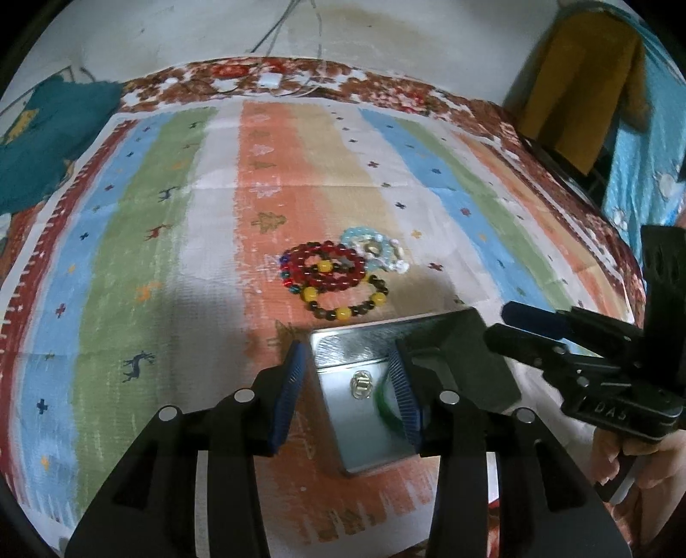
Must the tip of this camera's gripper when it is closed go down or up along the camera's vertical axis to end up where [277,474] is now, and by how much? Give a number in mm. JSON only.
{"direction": "down", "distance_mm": 103}

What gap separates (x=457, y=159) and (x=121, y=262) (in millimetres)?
721

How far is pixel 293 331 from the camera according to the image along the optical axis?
0.23 metres

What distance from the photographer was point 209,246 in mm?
258

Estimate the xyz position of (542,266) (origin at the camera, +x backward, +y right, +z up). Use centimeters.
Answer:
(-40.3, 37.3, 3.3)

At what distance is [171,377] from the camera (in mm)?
168

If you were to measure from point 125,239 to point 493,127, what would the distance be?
1.31 metres

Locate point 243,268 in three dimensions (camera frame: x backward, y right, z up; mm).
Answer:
(-253, -105, 15)

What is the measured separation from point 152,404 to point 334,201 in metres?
0.32

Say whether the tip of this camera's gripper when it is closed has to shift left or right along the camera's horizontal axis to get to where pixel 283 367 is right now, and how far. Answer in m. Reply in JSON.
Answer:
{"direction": "left", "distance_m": 0.024}

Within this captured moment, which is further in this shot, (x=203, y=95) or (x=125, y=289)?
(x=203, y=95)

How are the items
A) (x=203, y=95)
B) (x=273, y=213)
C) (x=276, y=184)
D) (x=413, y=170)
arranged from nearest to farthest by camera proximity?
(x=273, y=213) < (x=276, y=184) < (x=413, y=170) < (x=203, y=95)

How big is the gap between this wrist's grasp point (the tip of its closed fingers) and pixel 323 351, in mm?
58

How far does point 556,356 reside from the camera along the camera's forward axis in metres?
0.10

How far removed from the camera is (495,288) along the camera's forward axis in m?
0.32

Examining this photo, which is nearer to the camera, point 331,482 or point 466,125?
point 331,482

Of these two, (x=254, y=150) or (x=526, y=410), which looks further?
(x=254, y=150)

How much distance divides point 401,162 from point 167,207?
423mm

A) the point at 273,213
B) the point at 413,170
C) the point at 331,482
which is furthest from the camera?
the point at 413,170

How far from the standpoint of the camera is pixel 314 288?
25.2cm

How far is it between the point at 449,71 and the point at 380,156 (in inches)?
36.02

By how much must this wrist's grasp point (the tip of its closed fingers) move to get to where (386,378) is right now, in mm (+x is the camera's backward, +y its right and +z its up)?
(-86, 34, -47)

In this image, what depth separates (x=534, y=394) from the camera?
0.751 feet

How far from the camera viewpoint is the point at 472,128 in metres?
0.86

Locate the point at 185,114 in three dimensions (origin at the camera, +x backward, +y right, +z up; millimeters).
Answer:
(-452, -394, 411)

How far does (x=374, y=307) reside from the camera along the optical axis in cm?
26.0

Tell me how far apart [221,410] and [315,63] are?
1077 millimetres
